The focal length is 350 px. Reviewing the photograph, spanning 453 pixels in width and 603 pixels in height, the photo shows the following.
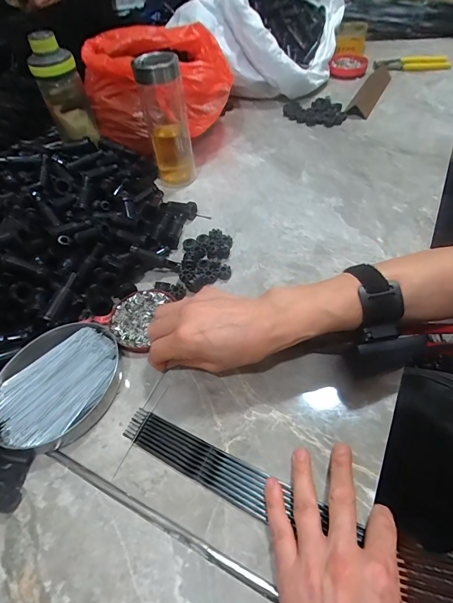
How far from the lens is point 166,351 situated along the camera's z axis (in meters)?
0.31

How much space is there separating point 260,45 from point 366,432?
0.69 metres

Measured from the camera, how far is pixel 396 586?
0.21 m

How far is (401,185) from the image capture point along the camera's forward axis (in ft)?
1.75

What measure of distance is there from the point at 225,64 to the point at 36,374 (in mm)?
623

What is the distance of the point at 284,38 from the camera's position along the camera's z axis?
0.77 metres

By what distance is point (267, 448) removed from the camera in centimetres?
31.5

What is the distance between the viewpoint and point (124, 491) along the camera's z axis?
30.1cm

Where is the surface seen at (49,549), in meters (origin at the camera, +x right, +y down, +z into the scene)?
(-0.141, 0.198, 0.278)

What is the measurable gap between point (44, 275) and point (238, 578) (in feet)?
1.18

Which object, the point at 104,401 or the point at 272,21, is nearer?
the point at 104,401

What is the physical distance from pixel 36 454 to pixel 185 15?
83.8cm

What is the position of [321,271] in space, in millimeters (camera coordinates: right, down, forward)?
(121, -39, 445)

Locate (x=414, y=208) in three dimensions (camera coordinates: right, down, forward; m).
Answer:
(0.272, -0.135, 0.504)

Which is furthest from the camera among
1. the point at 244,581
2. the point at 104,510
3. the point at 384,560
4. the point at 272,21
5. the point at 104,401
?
the point at 272,21

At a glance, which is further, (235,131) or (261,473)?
(235,131)

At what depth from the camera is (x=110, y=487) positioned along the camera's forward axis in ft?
0.99

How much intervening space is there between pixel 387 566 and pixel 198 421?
0.18 meters

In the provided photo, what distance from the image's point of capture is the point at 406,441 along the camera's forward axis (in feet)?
1.58

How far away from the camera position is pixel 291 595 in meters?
0.23

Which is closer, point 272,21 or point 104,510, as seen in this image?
point 104,510

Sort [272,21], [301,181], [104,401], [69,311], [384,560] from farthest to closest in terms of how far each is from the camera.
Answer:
[272,21] → [301,181] → [69,311] → [104,401] → [384,560]

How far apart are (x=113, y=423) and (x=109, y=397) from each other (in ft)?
0.08
